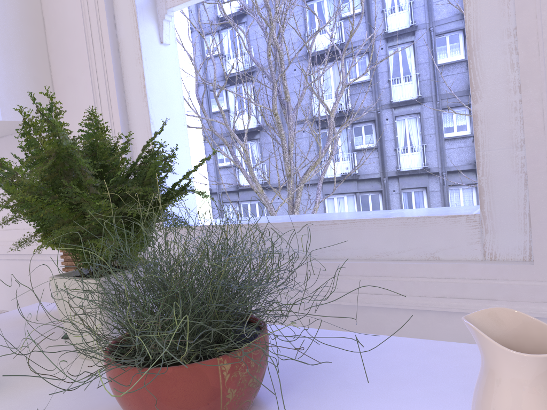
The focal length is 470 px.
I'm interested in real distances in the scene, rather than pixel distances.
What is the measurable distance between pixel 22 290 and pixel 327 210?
11.0 feet

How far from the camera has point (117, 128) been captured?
65.2 inches

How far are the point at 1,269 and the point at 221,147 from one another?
3.65m

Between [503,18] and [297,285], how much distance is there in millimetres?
817

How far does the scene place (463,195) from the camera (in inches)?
167

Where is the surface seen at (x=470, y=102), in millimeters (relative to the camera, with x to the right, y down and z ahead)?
(1713, -890, 4121)

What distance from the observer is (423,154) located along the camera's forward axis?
14.4 feet

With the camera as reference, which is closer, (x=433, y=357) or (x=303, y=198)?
(x=433, y=357)

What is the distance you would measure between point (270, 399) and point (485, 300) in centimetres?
60

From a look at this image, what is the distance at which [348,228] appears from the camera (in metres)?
1.27

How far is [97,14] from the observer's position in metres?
1.64

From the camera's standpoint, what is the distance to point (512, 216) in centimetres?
105

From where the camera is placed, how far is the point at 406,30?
14.2 feet

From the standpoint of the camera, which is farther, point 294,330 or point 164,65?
point 164,65

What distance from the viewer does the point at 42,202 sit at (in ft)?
2.69

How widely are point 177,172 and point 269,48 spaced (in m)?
1.48

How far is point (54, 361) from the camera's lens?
3.16 ft

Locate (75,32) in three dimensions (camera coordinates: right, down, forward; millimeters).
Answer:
(-719, -624, 1717)

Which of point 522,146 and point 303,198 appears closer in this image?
point 522,146

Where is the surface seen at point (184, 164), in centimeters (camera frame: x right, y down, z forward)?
(-33, -15, 174)

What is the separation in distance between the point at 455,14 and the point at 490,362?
4272 millimetres

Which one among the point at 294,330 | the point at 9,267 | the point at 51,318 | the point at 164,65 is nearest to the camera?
the point at 294,330

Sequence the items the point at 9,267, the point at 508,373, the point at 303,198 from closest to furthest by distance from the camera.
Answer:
the point at 508,373 < the point at 9,267 < the point at 303,198
